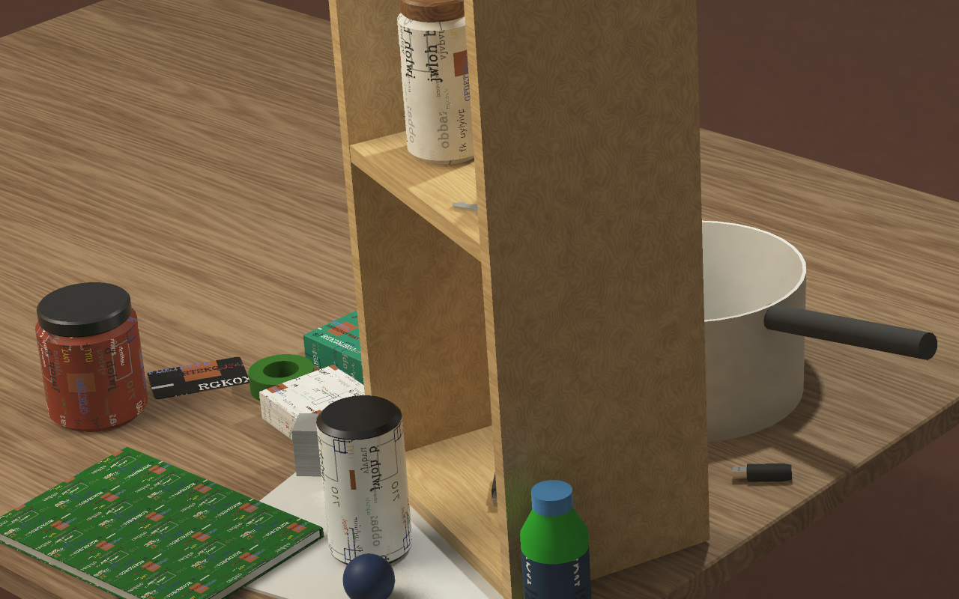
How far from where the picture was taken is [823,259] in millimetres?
2463

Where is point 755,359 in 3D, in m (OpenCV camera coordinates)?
(0.229, 0.049, 2.138)

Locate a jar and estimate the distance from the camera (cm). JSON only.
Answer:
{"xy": [91, 356], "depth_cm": 220.4}

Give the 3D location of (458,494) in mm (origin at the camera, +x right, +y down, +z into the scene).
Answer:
(-17, 157, 2076)

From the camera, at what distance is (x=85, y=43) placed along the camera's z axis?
3.124 metres

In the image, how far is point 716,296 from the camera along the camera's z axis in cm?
230.9

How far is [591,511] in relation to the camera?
1.950 m

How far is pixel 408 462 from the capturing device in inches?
83.76

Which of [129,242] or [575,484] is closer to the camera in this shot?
[575,484]

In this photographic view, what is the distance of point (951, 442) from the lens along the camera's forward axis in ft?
11.820

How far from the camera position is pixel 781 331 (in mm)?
2119

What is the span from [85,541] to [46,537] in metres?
0.033

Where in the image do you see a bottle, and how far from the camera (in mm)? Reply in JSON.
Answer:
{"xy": [554, 546], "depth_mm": 1870}

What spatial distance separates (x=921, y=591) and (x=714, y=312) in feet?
3.542

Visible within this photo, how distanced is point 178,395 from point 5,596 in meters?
1.196

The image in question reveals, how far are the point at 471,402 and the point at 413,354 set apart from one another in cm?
7.7

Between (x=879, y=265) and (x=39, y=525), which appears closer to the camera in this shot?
(x=39, y=525)

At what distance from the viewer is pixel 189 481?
2129mm

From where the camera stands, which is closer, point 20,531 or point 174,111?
point 20,531
